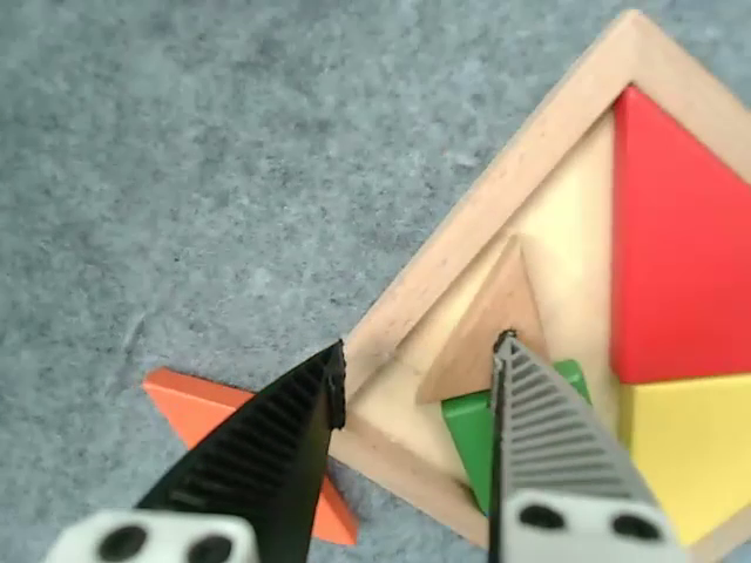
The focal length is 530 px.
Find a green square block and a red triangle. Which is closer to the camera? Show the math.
Green square block: at (467, 415), depth ≈ 13.1 cm
Red triangle: at (682, 205), depth ≈ 11.0 cm
Depths: 11.0 < 13.1
Closer to the camera: red triangle
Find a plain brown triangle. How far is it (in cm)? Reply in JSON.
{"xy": [460, 370], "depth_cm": 12.8}
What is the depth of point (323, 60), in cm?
11.4
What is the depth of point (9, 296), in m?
0.14
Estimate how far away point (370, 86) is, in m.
0.12
